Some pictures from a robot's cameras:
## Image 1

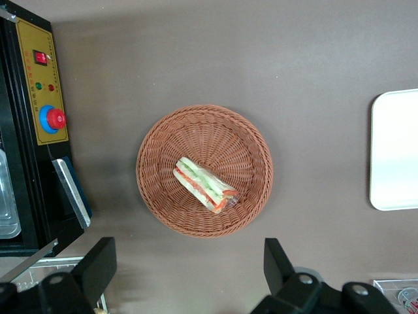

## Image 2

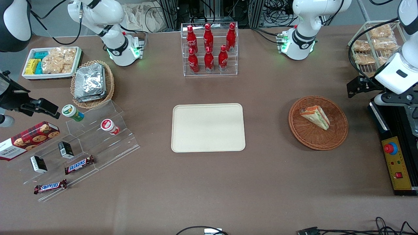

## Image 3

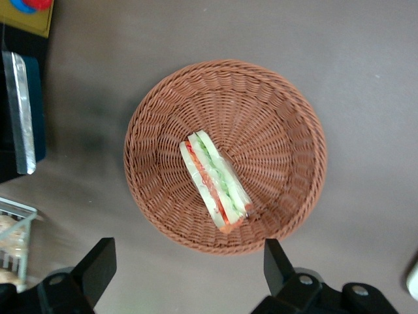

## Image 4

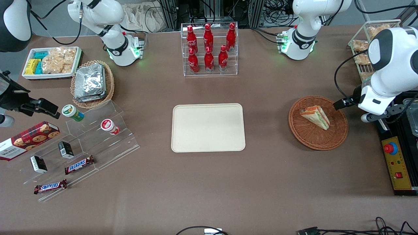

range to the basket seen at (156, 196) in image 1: 58.3 centimetres
